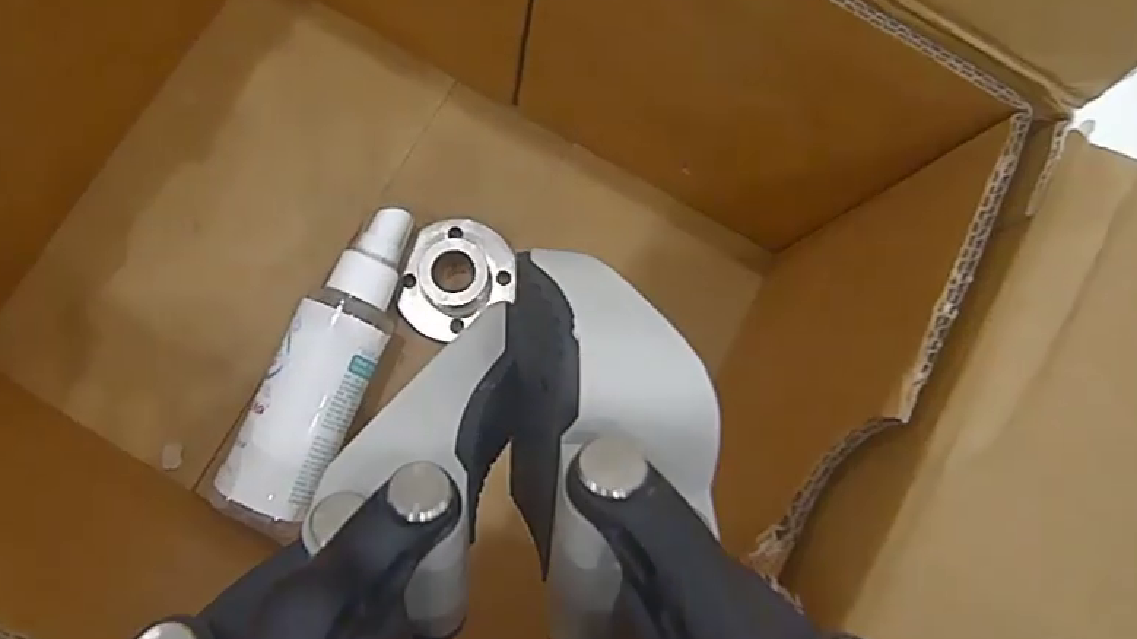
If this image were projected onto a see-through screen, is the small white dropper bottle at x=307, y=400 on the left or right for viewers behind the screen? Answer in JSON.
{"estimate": "right"}
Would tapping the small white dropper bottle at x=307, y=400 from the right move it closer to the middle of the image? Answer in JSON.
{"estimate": "no"}
